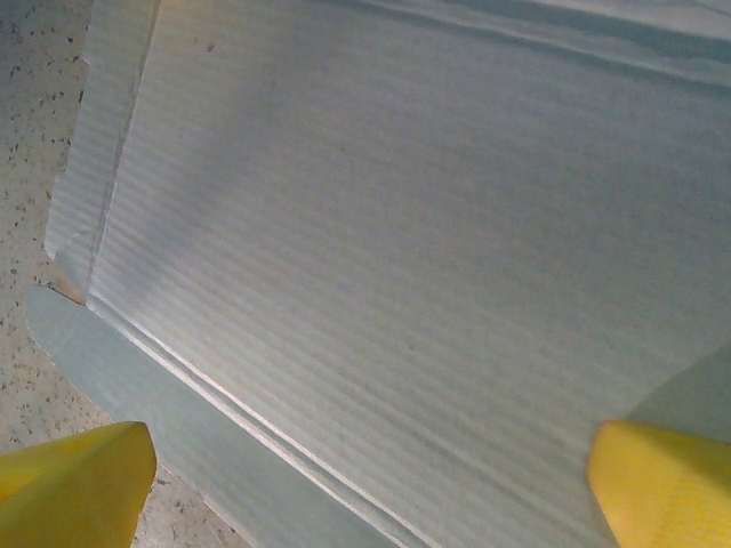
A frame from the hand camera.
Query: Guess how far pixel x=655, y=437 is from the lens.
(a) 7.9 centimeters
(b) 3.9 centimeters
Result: (a) 7.9 centimeters
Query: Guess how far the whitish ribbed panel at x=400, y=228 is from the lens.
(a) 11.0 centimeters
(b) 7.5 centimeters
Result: (a) 11.0 centimeters
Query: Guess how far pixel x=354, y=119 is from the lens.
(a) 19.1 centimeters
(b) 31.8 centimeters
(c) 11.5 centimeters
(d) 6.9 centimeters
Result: (c) 11.5 centimeters
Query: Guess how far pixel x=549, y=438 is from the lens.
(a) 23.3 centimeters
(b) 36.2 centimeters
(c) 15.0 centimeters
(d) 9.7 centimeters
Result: (d) 9.7 centimeters
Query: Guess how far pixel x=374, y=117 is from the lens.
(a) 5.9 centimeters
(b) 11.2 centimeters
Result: (b) 11.2 centimeters
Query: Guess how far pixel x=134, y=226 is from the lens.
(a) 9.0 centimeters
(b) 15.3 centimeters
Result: (b) 15.3 centimeters
